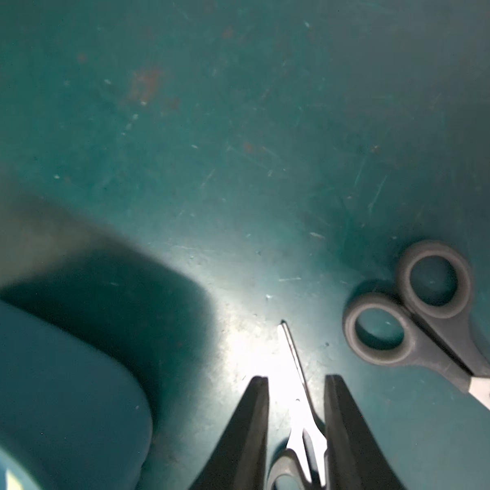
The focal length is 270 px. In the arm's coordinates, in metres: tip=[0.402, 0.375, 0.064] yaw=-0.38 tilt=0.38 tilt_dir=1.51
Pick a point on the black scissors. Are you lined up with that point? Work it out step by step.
Black scissors: pixel (437, 346)
Going straight down, the gripper lands at: (294, 336)
Gap right in the picture ≈ 0.069 m
Gap up in the picture ≈ 0.001 m
Picture right, in the arm's axes = (cos(yaw), sin(yaw)) = (cos(-0.38), sin(-0.38)) = (0.929, -0.371)
Picture up, in the arm's axes = (-sin(yaw), cos(yaw)) = (0.371, 0.929)
Move = gap right · picture right + gap up · picture up = 0.069 · (0.929, -0.371) + 0.001 · (0.371, 0.929) = (0.064, -0.025) m
Goal = tip + move = (0.402, 0.375) + (0.064, -0.025) = (0.466, 0.350) m
Length of the move = √(0.064² + (-0.025)²) = 0.069 m
Lined up (within 0.02 m)? 0.069 ≥ 0.02, so no
